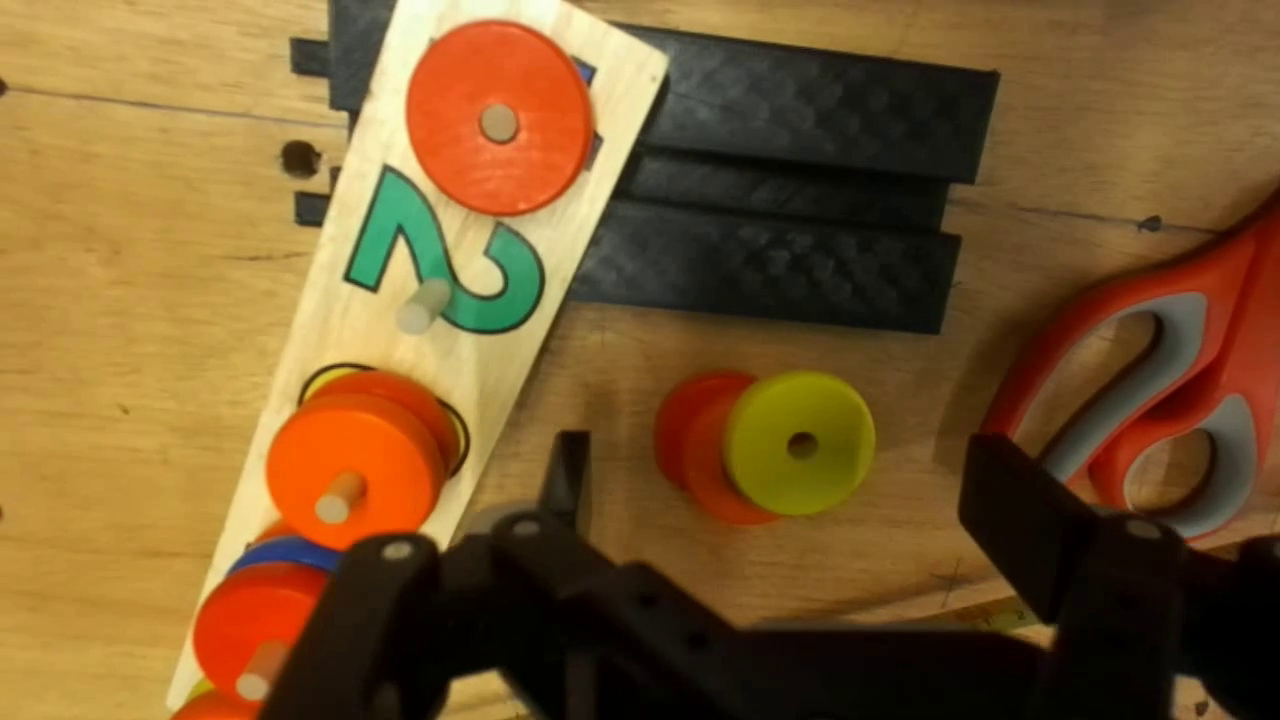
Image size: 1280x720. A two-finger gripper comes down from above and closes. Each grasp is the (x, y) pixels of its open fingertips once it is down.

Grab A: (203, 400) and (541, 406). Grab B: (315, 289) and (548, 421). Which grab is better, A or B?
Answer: A

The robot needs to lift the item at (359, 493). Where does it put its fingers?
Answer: [[264, 367], [484, 502]]

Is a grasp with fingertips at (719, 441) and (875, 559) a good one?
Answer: No

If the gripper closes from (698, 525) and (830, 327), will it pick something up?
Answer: Yes

